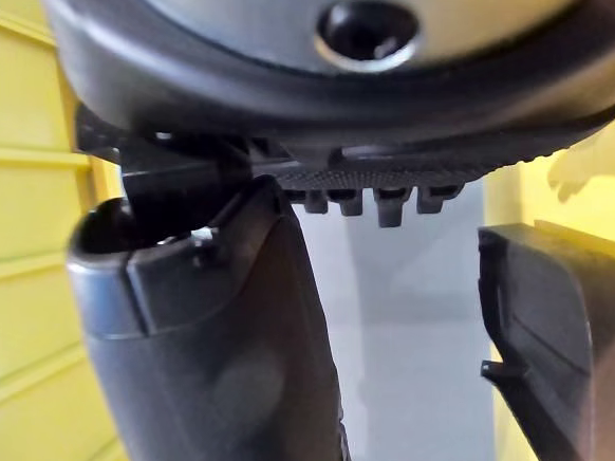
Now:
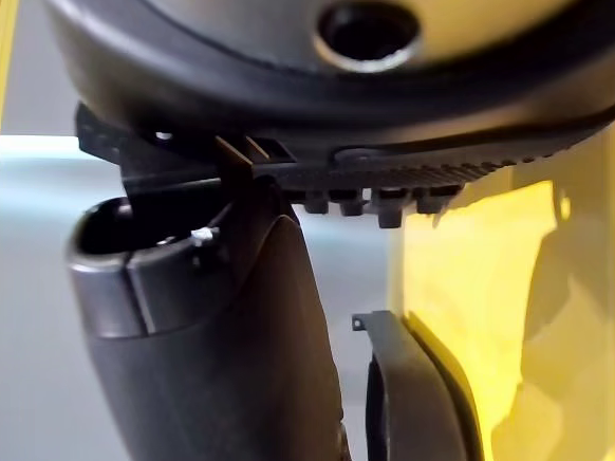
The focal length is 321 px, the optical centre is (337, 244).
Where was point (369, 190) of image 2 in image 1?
on the gripper
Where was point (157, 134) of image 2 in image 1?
on the gripper
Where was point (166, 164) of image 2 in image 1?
on the gripper
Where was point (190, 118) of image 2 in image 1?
on the gripper
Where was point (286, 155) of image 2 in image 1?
on the gripper
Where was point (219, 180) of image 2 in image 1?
on the gripper
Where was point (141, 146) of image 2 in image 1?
on the gripper
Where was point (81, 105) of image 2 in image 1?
on the gripper
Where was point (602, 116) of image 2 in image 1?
on the gripper
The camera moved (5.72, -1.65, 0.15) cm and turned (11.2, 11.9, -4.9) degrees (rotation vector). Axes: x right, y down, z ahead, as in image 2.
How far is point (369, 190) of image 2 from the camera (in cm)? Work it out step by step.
In image 1: it moves with the camera, so can't triangulate
Estimated depth: about 11.0 cm
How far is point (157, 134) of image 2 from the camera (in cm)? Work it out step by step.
In image 1: it moves with the camera, so can't triangulate
Estimated depth: about 6.2 cm
